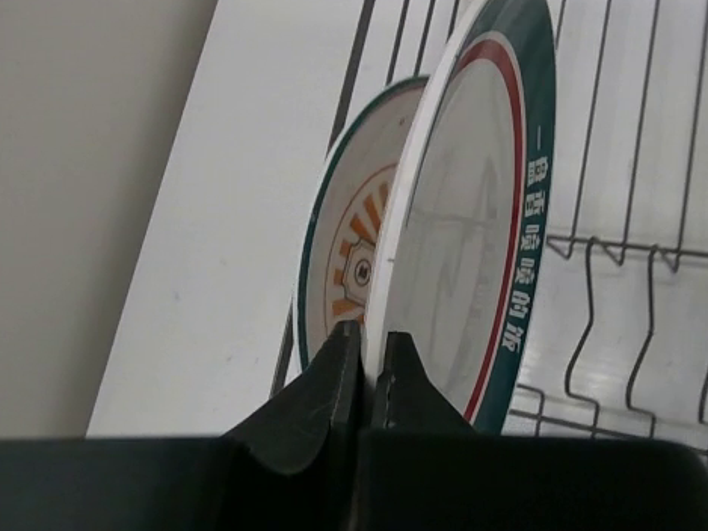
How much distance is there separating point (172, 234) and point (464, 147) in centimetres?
36.2

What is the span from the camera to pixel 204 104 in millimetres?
518

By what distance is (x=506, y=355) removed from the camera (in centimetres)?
23.7

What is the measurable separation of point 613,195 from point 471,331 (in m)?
0.21

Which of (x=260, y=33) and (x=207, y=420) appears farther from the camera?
(x=260, y=33)

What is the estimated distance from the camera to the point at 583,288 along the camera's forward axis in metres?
0.37

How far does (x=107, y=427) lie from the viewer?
0.48 metres

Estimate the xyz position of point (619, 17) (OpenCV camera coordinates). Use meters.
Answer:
(0.185, -0.173, 0.398)

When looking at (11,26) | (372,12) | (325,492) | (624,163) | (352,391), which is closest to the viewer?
(325,492)

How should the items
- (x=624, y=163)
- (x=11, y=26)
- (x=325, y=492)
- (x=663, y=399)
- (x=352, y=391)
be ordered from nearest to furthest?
(x=325, y=492) → (x=352, y=391) → (x=663, y=399) → (x=624, y=163) → (x=11, y=26)

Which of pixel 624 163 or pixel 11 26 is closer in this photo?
pixel 624 163

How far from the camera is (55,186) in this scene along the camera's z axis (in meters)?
0.46

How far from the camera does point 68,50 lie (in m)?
0.45

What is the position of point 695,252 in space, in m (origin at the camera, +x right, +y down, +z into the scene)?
(0.207, -0.008, 0.343)

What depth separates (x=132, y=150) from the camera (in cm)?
51.4

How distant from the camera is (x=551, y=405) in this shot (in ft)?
1.17

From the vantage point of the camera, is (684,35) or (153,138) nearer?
(684,35)

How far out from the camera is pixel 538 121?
0.22 metres

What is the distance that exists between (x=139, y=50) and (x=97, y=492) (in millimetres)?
533

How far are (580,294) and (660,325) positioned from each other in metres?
0.05

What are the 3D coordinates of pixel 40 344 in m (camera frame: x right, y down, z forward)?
(-0.237, 0.060, 0.465)

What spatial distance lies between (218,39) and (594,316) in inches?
15.45

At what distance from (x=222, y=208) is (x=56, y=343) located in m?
0.17
